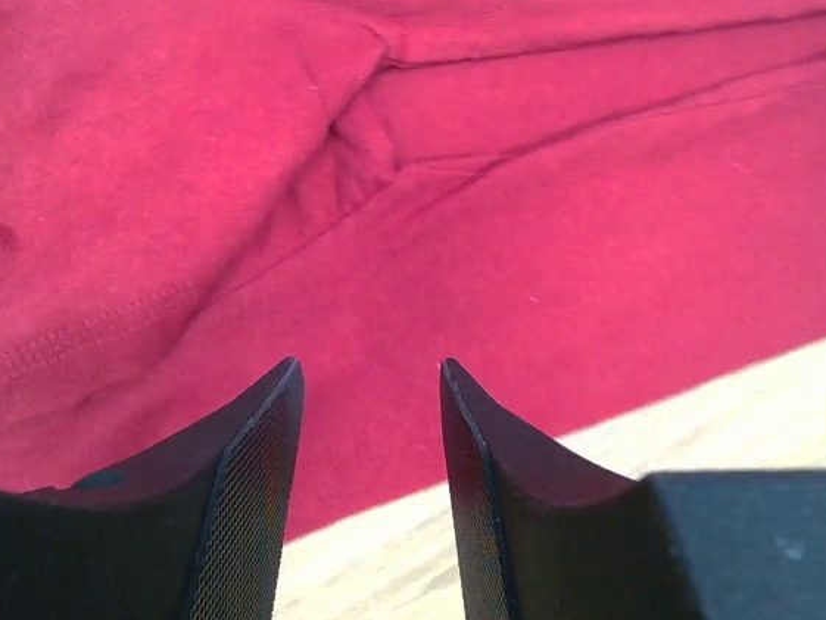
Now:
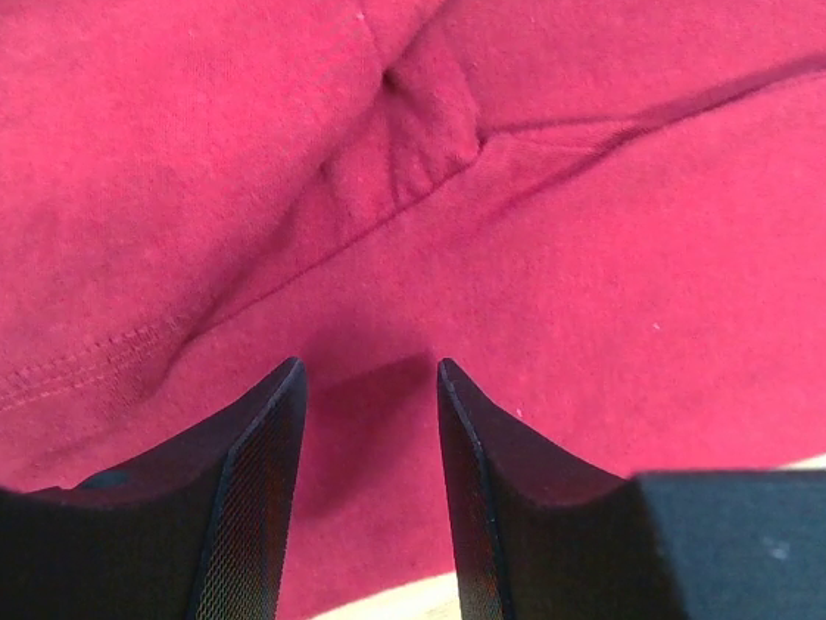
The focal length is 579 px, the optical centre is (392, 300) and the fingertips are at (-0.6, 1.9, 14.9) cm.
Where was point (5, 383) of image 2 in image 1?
[72, 330]
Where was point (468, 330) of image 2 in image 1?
[397, 303]
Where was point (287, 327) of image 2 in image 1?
[267, 303]
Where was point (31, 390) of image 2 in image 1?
[90, 337]
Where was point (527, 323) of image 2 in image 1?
[439, 298]
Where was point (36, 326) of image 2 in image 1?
[97, 288]
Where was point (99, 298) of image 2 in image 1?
[143, 268]
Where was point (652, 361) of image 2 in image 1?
[534, 326]
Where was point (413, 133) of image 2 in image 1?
[351, 163]
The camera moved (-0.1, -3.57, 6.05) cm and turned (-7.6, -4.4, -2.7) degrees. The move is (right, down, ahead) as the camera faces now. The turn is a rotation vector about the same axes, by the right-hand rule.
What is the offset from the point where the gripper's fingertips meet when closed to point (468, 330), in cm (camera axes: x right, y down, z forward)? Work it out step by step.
Same point in image 1: (397, 303)
Lens distortion: small
With the camera's turn undone = (397, 303) rotated by (7.6, 4.4, 2.7) degrees = (444, 227)
Parallax in y = 227 - 330 = -103 px
Pixels from centre = 227 - 300 = -73 px
Depth = (focal length * move down - pixels from centre * move ahead) / parallax = (579 * (-3.57) - (-73) * 6.05) / (-103) = (-2067.03 - (-441.65)) / (-103) = -1625.38 / (-103) = 15.8 cm
Right of the camera = (x - centre x) * depth / focal length = (468 - 392) * 15.8 / 579 = 2.1 cm
Down from the camera = (y - centre y) * depth / focal length = (330 - 300) * 15.8 / 579 = 0.8 cm
From the fingertips = (right, down, depth) - fingertips = (2.1, 0.8, 15.8) - (-0.6, 1.9, 14.9) = (2.7, -1.1, 0.9) cm
Between the fingers? maybe
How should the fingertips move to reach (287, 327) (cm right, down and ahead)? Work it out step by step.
Same point in image 1: (267, 303)
Lens distortion: small
With the camera's turn undone = (267, 303) rotated by (7.6, 4.4, 2.7) degrees = (314, 221)
Parallax in y = 221 - 327 = -106 px
Pixels from centre = 221 - 300 = -79 px
Depth = (focal length * move down - pixels from centre * move ahead) / parallax = (579 * (-3.57) - (-79) * 6.05) / (-106) = (-2067.03 - (-477.95)) / (-106) = -1589.08 / (-106) = 15.0 cm
Right of the camera = (x - centre x) * depth / focal length = (287 - 392) * 15.0 / 579 = -2.7 cm
Down from the camera = (y - centre y) * depth / focal length = (327 - 300) * 15.0 / 579 = 0.7 cm
From the fingertips = (right, down, depth) - fingertips = (-2.7, 0.7, 15.0) - (-0.6, 1.9, 14.9) = (-2.1, -1.2, 0.1) cm
Between the fingers? maybe
